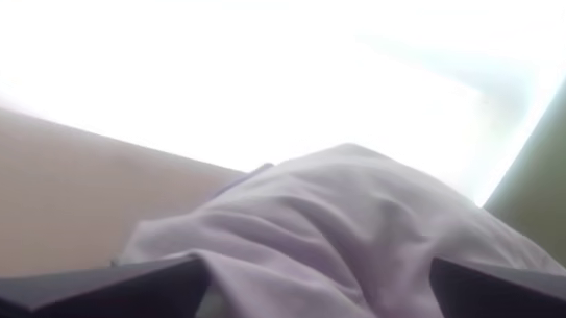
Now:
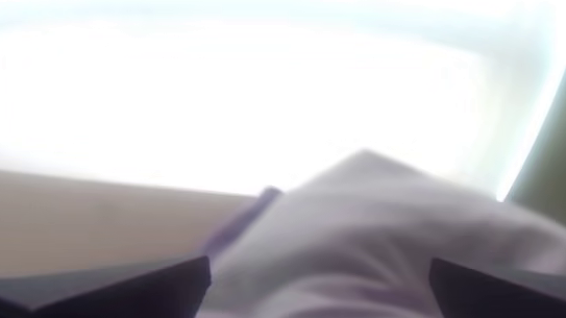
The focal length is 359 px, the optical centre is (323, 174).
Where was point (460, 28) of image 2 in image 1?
[455, 57]
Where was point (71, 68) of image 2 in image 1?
[105, 38]
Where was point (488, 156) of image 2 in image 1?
[466, 174]
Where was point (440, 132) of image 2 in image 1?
[425, 146]
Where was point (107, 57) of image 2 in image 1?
[141, 35]
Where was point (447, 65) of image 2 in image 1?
[439, 88]
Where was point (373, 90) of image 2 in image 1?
[371, 100]
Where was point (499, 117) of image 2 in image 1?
[480, 140]
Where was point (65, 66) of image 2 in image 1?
[100, 35]
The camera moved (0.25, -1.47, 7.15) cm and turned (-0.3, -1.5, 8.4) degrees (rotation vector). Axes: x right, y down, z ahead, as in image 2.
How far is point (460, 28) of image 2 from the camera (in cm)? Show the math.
Match in image 1: (455, 57)
Lens distortion: too large to triangulate
Depth ≈ 45.6 cm
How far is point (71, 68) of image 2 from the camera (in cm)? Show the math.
Match in image 1: (105, 38)
Lens distortion: too large to triangulate
Depth ≈ 45.1 cm
